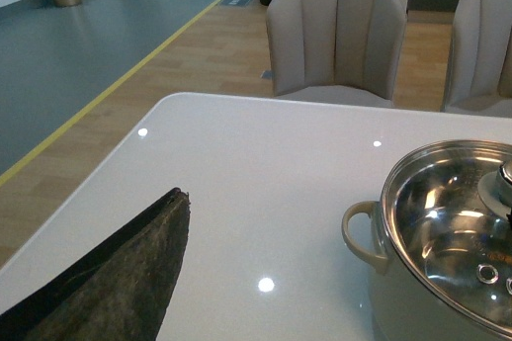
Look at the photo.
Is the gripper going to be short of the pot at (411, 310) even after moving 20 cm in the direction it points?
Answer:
No
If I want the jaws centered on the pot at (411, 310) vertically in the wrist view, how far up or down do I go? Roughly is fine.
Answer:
That's 24 cm down, gripper frame.
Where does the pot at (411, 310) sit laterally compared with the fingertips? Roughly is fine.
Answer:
Just about 8 cm to the right.
